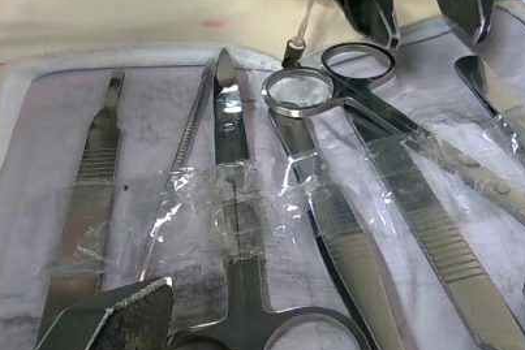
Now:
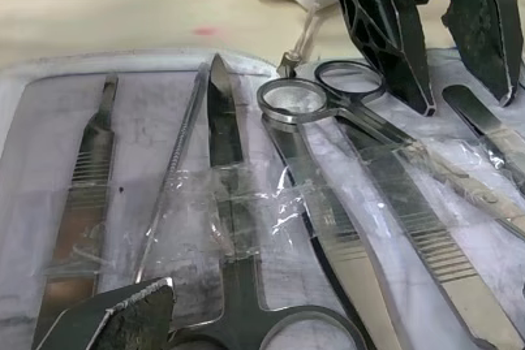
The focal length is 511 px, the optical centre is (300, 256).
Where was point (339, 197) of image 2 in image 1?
[344, 193]
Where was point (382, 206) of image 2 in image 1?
[388, 202]
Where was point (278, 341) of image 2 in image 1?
[281, 343]
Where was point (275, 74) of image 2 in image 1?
[281, 67]
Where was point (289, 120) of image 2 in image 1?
[296, 114]
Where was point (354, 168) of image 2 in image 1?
[361, 163]
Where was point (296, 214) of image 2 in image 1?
[301, 212]
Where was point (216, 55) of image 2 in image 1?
[223, 49]
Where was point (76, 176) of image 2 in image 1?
[80, 173]
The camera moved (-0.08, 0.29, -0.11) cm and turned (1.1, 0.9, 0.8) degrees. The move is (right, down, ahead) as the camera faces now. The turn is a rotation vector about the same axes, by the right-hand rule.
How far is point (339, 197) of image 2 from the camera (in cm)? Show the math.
In image 1: (344, 193)
Lens distortion: small
Without the rotation = (344, 193) rotated by (-1.1, -0.9, -0.8) degrees = (335, 202)
Shift in y = 202 - 197 = 5 px, too small to triangulate
Depth by eye ~ 13.3 cm
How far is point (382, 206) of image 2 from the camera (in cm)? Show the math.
In image 1: (388, 202)
Lens distortion: small
Without the rotation = (388, 202) rotated by (-1.1, -0.9, -0.8) degrees = (379, 211)
Shift in y = 211 - 206 = 5 px, too small to triangulate
Depth by eye ~ 13.0 cm
